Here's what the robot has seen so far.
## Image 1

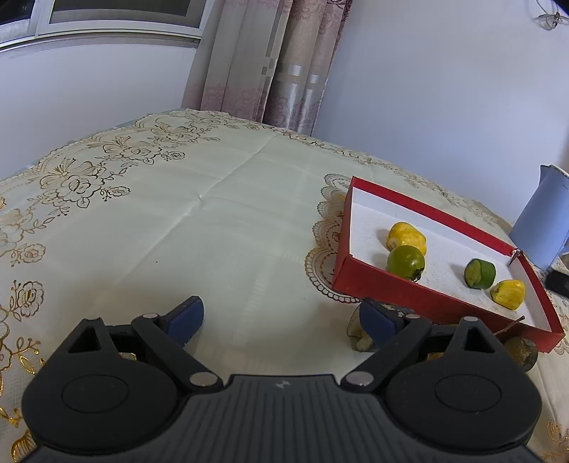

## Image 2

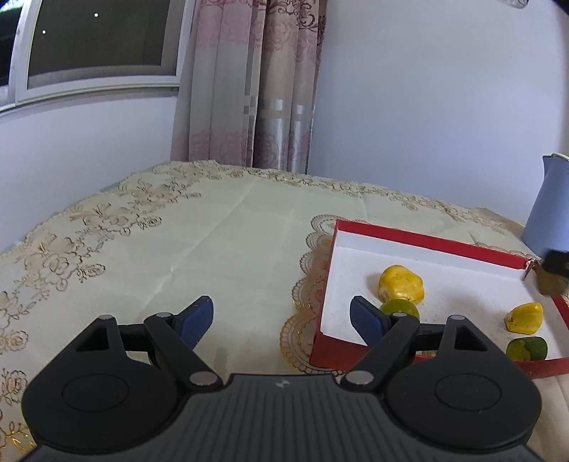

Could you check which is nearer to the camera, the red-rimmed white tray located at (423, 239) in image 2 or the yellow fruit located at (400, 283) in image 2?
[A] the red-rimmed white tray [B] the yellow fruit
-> [B]
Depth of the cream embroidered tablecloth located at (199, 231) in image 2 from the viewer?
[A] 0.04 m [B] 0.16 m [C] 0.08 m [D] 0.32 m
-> [D]
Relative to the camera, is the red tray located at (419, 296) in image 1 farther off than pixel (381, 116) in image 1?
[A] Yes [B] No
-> [B]
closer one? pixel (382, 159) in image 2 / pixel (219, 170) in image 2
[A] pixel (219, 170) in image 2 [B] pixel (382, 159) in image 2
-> [A]
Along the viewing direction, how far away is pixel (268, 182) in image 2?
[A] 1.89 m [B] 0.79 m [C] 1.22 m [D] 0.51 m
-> [D]
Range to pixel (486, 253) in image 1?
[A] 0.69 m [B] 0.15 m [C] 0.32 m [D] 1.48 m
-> [C]
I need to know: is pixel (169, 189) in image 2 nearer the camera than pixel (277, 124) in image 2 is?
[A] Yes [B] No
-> [A]
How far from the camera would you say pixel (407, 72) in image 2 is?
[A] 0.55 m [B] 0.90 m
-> [B]
